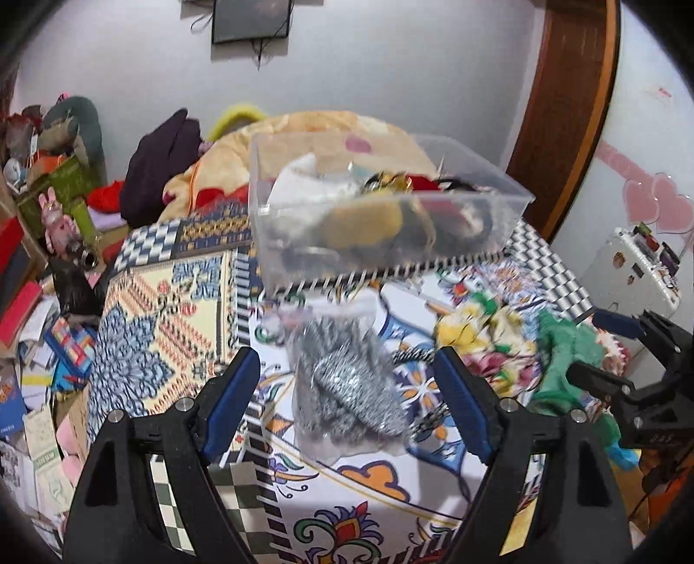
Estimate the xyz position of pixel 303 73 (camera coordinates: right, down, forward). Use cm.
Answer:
(-24.2, -113.5, 113.2)

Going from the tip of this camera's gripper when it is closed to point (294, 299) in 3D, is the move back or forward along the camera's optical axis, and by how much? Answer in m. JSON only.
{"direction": "forward", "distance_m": 0.069}

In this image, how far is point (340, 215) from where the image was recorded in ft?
0.544

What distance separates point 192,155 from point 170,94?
837mm

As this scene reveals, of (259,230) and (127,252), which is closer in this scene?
(259,230)

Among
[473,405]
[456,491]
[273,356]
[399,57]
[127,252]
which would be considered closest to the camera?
[473,405]

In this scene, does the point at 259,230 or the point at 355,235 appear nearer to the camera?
the point at 259,230

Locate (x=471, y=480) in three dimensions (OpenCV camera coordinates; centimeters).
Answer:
(7.4, 11.9, 11.3)

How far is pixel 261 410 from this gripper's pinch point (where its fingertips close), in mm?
68

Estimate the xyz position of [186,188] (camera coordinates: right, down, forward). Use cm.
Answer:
(-39.2, -22.3, 53.7)

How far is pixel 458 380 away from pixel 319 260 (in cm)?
13.5

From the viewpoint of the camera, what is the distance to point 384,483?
0.115m

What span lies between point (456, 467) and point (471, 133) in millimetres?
2220

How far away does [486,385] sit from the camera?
0.077 metres

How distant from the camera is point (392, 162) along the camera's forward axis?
31.5cm

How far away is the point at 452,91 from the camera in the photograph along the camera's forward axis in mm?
1409

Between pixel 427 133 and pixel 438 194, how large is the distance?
1.818 meters

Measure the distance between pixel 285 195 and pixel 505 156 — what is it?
2.493 metres

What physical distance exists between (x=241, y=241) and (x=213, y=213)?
0.072 metres

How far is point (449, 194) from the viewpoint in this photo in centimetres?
18.1

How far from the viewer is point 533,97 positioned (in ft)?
4.540

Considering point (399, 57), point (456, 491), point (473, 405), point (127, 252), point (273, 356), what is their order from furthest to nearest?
point (399, 57)
point (127, 252)
point (273, 356)
point (456, 491)
point (473, 405)

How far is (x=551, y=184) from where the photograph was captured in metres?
1.528

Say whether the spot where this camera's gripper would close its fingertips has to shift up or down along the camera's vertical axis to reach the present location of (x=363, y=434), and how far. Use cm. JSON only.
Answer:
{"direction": "down", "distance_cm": 4.5}

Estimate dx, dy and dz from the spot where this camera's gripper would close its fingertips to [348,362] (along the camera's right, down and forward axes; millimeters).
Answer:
(1, 8, 3)

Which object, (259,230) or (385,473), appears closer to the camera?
(385,473)

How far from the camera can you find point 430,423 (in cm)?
14.0
